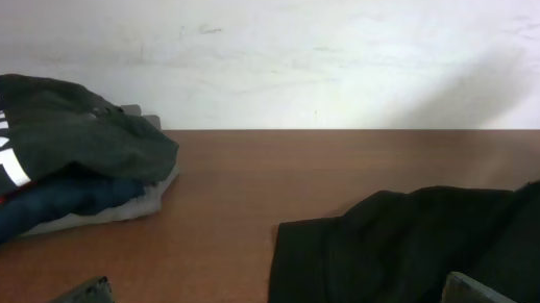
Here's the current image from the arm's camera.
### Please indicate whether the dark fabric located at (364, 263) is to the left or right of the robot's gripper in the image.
right

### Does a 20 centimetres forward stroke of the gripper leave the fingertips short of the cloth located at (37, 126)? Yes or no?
yes

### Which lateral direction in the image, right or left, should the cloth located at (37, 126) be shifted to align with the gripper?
right

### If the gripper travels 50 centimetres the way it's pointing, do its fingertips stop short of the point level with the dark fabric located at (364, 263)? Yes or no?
no

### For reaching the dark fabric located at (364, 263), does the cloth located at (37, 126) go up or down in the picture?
down

